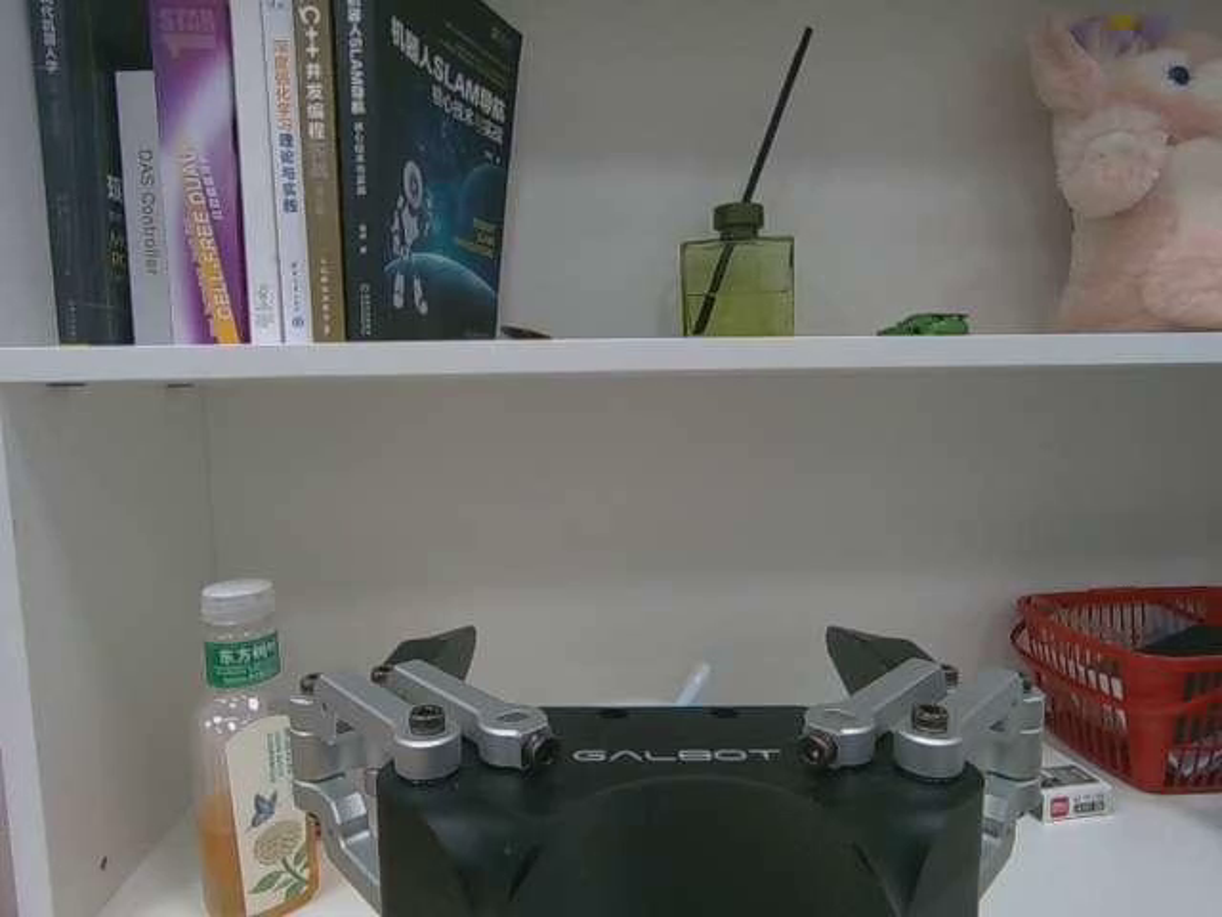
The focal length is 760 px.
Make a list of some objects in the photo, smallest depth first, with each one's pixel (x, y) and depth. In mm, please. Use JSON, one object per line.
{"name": "dark blue book", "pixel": [79, 46], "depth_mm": 431}
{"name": "purple book", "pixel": [191, 39], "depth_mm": 433}
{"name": "brown book", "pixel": [316, 71], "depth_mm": 434}
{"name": "white book", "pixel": [283, 117], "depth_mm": 438}
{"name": "white book", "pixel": [256, 161], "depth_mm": 443}
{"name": "white book", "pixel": [136, 94], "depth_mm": 449}
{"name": "dark blue book", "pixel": [426, 94], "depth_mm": 498}
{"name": "small white box", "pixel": [1070, 791], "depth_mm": 542}
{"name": "green toy car", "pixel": [925, 323], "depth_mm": 549}
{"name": "red plastic basket", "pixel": [1154, 723], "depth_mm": 559}
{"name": "pink plush toy", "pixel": [1135, 104], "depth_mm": 567}
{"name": "green glass diffuser bottle", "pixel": [739, 281], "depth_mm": 599}

